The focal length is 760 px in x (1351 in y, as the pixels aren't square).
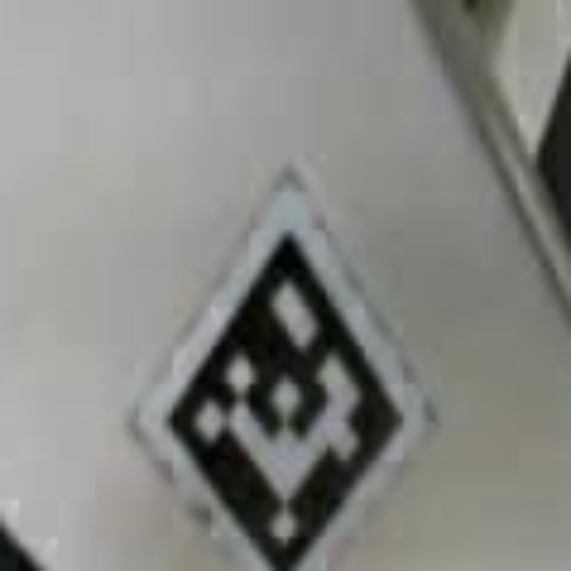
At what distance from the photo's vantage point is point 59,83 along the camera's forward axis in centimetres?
7.6

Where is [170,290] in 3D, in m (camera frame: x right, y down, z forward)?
(-0.012, 0.000, 0.081)

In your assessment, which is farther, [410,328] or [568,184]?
[568,184]

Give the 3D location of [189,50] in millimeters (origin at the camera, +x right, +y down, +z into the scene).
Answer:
(-9, -13, 75)

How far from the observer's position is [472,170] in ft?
0.261

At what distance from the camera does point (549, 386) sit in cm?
8.6

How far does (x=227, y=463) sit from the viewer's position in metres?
0.087

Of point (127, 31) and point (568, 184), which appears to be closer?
point (127, 31)

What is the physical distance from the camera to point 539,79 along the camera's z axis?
224 mm

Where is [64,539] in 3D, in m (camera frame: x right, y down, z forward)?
(-0.025, 0.016, 0.087)

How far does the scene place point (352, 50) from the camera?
0.249ft

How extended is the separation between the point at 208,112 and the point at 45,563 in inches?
1.42

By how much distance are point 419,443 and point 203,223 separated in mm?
29

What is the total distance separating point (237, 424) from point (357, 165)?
0.071ft

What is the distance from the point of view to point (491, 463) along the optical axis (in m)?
0.088

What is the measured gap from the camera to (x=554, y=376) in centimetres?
8.6

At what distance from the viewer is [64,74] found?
75mm

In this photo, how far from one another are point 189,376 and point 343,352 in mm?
17

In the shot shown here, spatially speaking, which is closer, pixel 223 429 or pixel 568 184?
pixel 223 429
